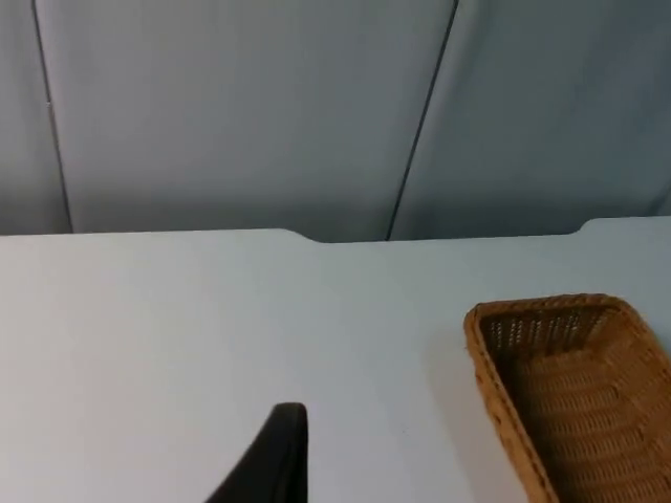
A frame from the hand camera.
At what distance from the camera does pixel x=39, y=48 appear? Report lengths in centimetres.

Approx. 62.6 centimetres

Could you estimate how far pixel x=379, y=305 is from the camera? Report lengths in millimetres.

Approx. 708 millimetres

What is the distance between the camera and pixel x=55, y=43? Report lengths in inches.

Approx. 24.4 inches

